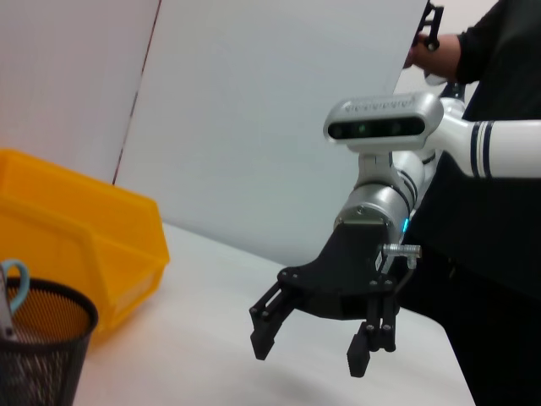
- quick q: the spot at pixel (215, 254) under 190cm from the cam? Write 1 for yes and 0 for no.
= 1
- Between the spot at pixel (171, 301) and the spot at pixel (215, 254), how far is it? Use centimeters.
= 20.3
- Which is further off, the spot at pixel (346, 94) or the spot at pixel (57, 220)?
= spot at pixel (346, 94)
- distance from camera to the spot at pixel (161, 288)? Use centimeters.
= 64.3
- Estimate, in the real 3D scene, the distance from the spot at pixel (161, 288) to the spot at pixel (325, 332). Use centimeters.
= 21.8
